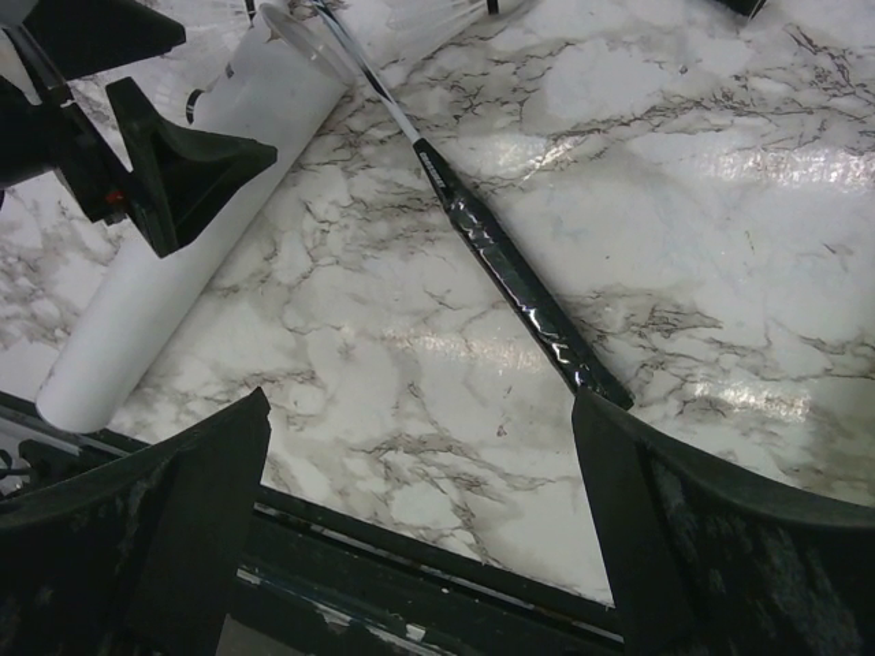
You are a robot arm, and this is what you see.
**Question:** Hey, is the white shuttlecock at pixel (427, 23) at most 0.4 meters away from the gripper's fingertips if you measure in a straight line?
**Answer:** Yes

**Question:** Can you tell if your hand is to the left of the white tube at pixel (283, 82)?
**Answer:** No

